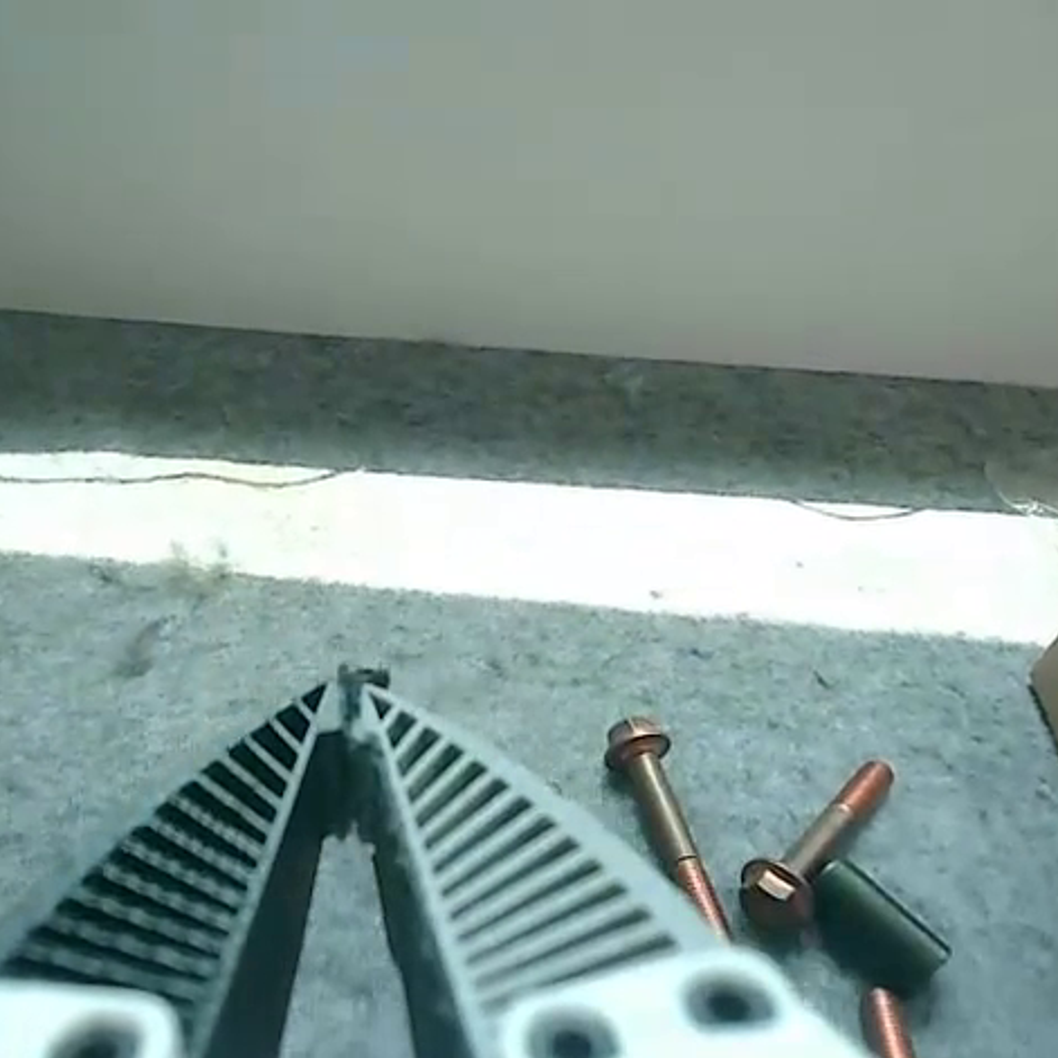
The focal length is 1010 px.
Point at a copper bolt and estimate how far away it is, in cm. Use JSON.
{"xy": [641, 742], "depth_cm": 30.6}
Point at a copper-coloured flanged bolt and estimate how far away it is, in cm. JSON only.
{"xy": [776, 897], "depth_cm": 27.0}
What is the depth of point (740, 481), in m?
0.438
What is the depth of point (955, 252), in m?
0.480
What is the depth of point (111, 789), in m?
0.295
